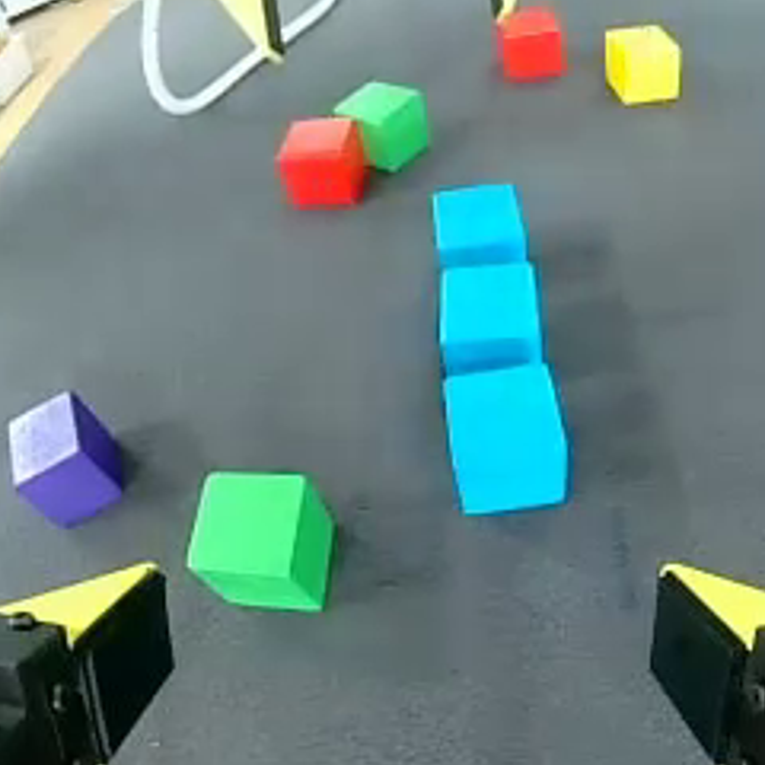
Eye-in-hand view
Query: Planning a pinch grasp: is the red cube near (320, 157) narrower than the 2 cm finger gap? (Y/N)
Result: N.
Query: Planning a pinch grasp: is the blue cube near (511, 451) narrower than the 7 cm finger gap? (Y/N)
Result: Y.
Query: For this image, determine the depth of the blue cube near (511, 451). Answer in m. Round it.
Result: Around 0.17 m.
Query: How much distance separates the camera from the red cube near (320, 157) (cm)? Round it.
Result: Around 28 cm.
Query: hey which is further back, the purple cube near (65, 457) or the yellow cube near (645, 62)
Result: The yellow cube.
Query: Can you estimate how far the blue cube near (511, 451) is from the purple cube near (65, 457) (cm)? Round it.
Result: Around 14 cm.
